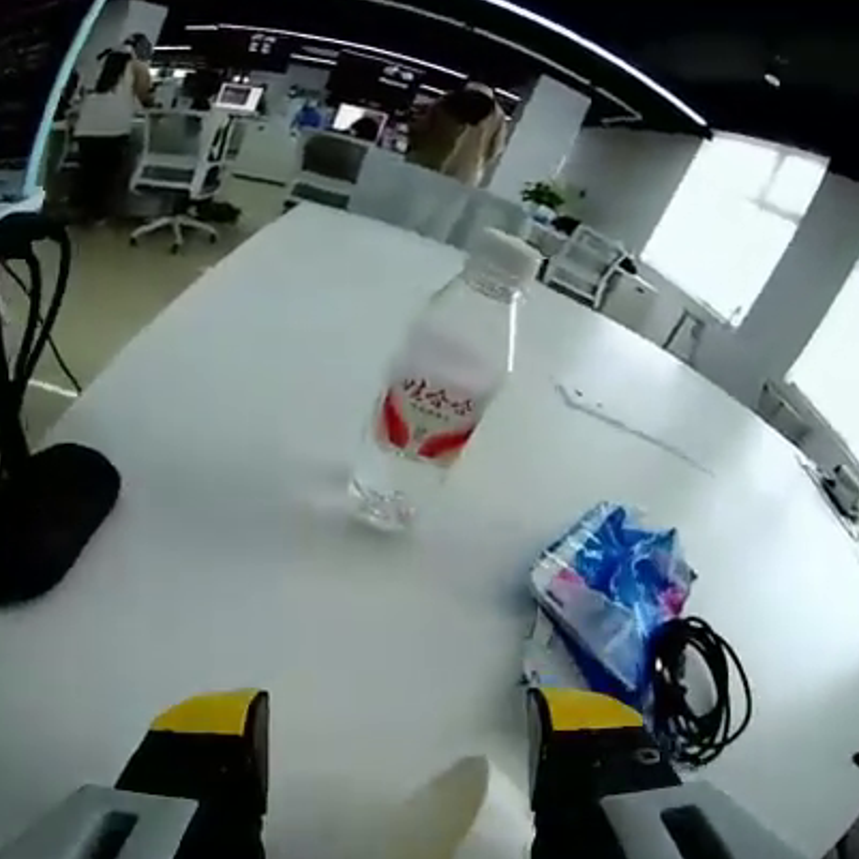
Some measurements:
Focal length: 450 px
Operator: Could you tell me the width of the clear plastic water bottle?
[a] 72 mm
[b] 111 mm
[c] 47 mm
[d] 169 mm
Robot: c
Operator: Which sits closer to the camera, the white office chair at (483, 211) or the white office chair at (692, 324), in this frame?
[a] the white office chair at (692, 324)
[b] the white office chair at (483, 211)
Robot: b
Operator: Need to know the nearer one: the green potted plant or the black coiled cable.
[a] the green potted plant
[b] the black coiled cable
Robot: b
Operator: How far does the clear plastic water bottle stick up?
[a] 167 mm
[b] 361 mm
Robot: a
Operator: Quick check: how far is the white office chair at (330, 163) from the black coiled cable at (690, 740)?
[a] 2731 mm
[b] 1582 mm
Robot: a
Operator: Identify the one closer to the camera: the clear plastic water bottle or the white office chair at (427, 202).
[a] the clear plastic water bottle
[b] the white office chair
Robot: a
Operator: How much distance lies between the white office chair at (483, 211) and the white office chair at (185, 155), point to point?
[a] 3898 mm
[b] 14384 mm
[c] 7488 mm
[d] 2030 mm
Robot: d
